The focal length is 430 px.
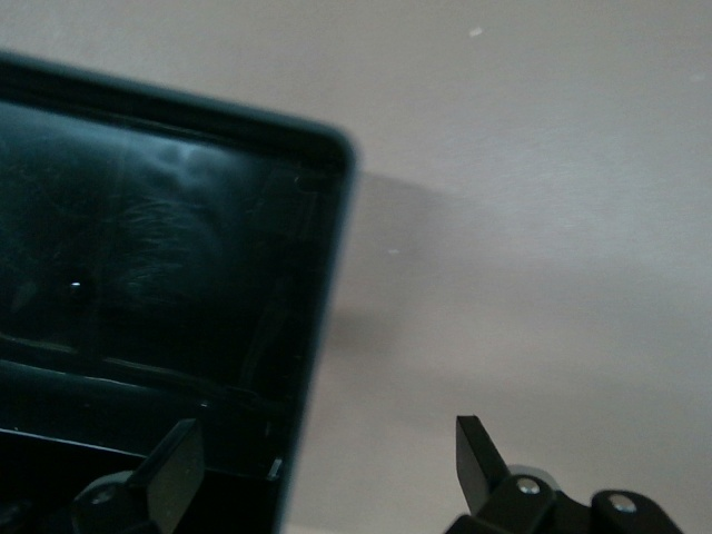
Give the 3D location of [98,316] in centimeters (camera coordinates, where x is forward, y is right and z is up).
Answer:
(26.9, -16.4, -3.0)

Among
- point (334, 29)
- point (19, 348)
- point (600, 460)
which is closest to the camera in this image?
point (334, 29)

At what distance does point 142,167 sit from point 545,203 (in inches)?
9.71

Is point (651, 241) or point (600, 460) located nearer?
point (651, 241)

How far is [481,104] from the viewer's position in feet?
0.851

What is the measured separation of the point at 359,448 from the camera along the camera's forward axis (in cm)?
29.7

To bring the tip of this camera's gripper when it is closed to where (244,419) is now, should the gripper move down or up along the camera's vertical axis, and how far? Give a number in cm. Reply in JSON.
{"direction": "down", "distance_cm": 4.1}

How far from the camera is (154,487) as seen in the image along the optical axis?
0.376 ft

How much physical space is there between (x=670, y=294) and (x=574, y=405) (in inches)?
3.83

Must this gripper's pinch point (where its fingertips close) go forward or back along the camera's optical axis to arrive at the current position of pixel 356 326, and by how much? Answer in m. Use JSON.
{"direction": "forward", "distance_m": 0.118}

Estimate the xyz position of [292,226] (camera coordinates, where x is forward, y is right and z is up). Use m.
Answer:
(0.262, -0.041, 0.026)

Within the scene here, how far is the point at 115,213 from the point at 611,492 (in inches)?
10.73

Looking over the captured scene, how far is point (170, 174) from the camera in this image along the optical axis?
9.98 inches

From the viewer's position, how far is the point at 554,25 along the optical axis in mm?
251

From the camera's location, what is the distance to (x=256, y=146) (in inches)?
9.95

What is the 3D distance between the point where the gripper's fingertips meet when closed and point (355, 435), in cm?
14.3

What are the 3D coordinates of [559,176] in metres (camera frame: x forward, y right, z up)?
(0.268, 0.125, 0.058)

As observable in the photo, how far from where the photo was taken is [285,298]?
10.67 inches

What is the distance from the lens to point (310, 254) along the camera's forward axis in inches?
10.45

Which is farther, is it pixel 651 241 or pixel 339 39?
pixel 651 241

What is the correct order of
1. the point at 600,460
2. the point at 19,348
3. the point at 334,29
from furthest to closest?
the point at 600,460
the point at 19,348
the point at 334,29

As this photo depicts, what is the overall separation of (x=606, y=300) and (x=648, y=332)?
37 millimetres

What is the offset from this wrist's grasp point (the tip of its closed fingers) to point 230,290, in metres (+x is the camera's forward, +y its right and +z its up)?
(0.105, -0.069, 0.046)

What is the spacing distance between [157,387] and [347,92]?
0.729 feet

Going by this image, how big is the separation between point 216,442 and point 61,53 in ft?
0.840

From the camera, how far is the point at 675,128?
26.3cm

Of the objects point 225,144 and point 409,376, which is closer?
point 225,144
